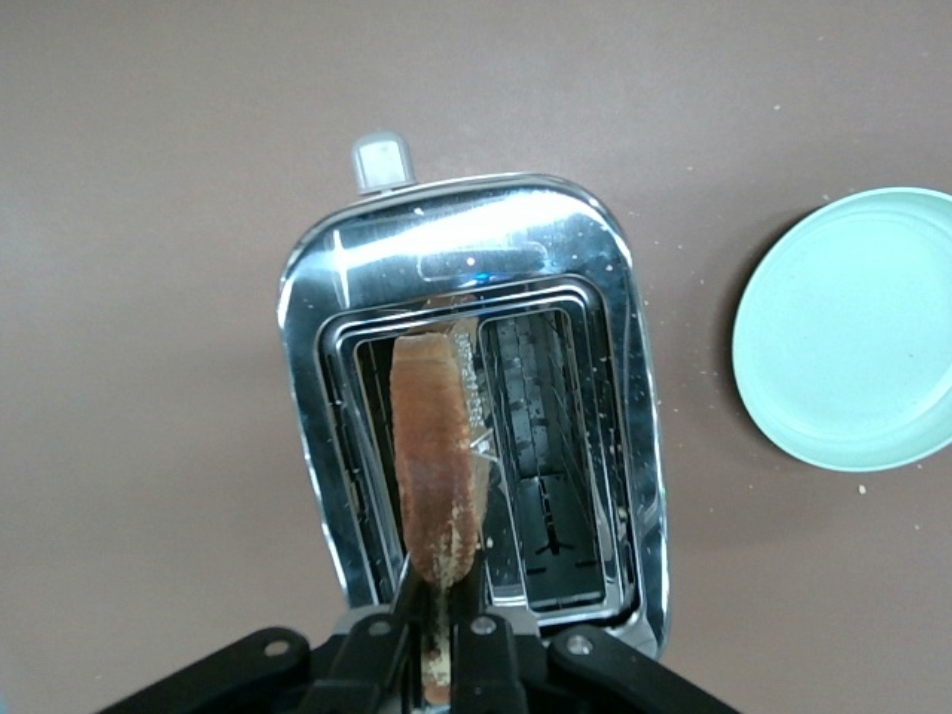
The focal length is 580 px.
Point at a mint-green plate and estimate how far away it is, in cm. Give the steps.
Location: (844, 313)
Opposite edges: (842, 200), (842, 469)
Span in the image = 469 - 200 = 269 px
Actual span ≈ 19.1 cm
Distance = focal length · actual span / span in the image = 580 · 19.1 / 269 = 41.2 cm
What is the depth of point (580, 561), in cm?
27.1
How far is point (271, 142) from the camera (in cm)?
38.7
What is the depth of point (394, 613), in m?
0.124
